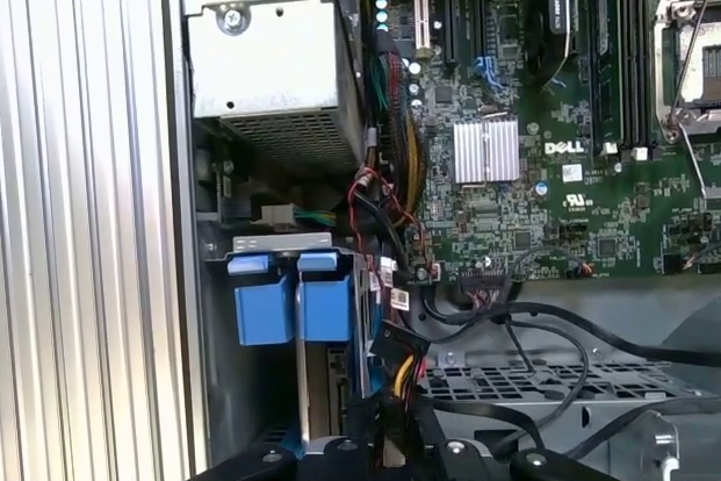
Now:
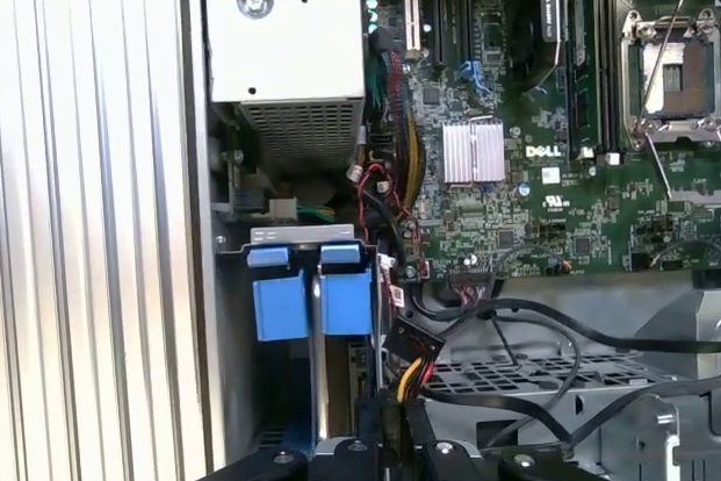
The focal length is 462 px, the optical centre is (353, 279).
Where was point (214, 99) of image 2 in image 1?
[195, 115]
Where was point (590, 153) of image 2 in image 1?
[613, 149]
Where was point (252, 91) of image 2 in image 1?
[230, 105]
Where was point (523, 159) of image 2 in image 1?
[541, 157]
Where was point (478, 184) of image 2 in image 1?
[492, 183]
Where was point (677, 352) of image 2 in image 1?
[698, 365]
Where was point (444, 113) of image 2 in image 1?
[456, 111]
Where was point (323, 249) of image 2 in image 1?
[301, 257]
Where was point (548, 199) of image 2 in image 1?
[569, 198]
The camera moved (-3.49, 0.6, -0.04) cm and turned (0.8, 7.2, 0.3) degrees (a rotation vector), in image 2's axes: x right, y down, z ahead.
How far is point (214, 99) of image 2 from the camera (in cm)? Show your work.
Match in image 1: (195, 115)
Lens distortion: small
With the camera's turn undone = (195, 115) rotated by (-0.8, -7.2, -0.3) degrees = (127, 115)
Disparity in x = 127 - 214 = -87 px
Pixels from centre = 127 - 353 = -226 px
Depth = (focal length · move right - pixels from centre · move ahead) / disparity = (462 · (-3.49) - (-226) · (-0.04)) / (-87) = (-1612.38 - 9.04) / (-87) = -1621.42 / (-87) = 18.6 cm
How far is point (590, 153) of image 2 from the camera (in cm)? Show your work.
Match in image 1: (613, 149)
Lens distortion: small
With the camera's turn undone = (613, 149) rotated by (-0.8, -7.2, -0.3) degrees = (540, 162)
Disparity in x = 540 - 590 = -50 px
Pixels from centre = 540 - 353 = 187 px
Depth = (focal length · move right - pixels from centre · move ahead) / disparity = (462 · (-3.49) - 187 · (-0.04)) / (-50) = (-1612.38 - (-7.48)) / (-50) = -1604.9 / (-50) = 32.1 cm
